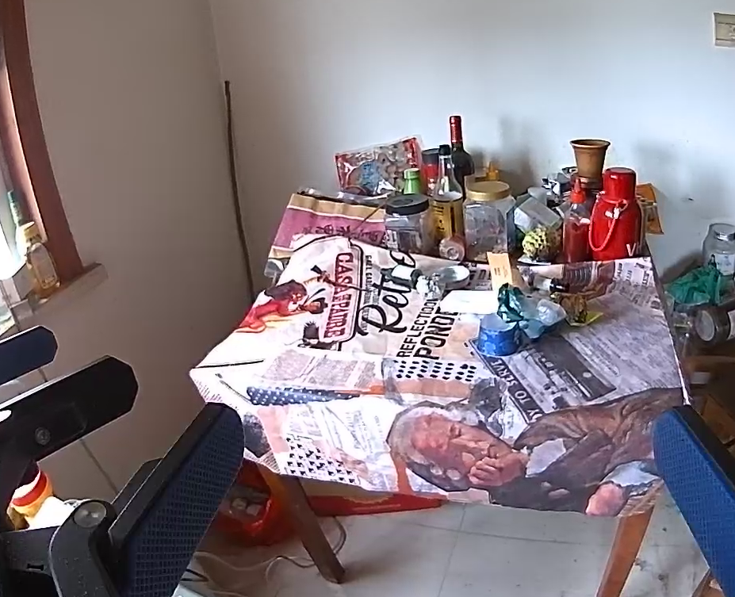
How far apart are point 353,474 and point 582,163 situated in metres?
0.747

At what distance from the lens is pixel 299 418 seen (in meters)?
0.750

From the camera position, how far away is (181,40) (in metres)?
1.212

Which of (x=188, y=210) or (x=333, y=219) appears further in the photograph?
(x=188, y=210)

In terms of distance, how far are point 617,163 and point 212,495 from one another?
1247mm

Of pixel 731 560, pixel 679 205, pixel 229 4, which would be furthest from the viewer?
pixel 229 4

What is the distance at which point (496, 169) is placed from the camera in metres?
1.112

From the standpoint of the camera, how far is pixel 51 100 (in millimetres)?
868

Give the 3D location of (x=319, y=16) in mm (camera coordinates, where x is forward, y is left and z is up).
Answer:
(1185, 159, 769)

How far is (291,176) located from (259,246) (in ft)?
0.942

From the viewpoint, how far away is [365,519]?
1.331 metres

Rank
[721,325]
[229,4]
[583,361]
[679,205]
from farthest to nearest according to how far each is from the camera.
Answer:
[229,4] → [679,205] → [721,325] → [583,361]

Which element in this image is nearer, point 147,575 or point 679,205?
point 147,575

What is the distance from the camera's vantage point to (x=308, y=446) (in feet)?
2.567

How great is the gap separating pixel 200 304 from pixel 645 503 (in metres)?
1.252

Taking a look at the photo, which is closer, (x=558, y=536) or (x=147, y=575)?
(x=147, y=575)

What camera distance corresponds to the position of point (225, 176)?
147.6cm

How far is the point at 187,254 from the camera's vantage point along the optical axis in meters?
1.354

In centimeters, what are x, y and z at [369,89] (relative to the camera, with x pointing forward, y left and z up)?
(124.2, 0.8, 56.2)

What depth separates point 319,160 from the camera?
1.397 m

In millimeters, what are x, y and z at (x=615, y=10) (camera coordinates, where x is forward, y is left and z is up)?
(896, -563, 683)

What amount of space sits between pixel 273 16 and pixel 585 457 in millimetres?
1338

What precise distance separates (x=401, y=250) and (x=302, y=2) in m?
0.788
